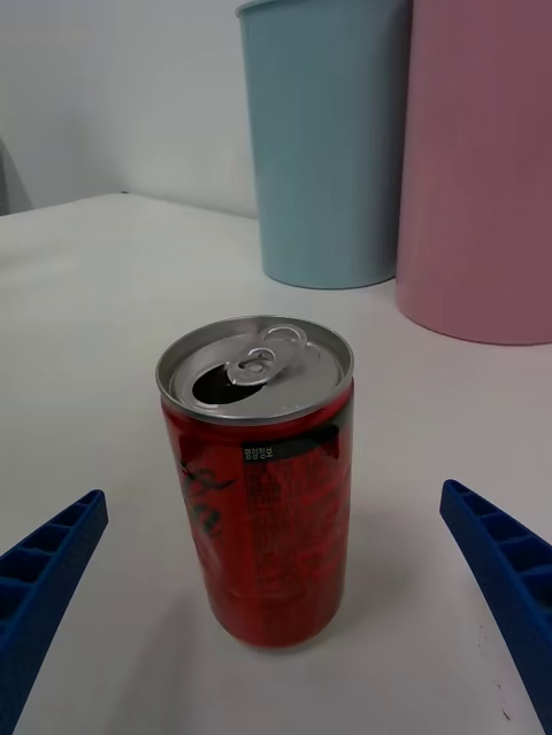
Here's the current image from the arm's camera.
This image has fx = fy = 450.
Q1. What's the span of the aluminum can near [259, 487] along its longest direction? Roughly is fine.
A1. about 109 mm

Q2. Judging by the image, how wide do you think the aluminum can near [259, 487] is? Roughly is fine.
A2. about 49 mm

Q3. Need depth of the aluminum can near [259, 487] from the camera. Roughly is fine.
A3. about 110 mm

